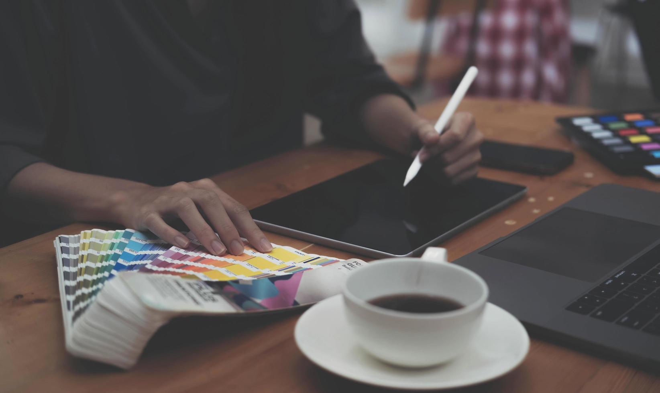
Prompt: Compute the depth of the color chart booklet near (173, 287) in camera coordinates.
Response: I'd estimate 670 mm.

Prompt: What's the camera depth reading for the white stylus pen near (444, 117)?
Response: It's about 999 mm away.

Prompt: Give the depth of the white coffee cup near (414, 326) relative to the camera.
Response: That's 595 mm.

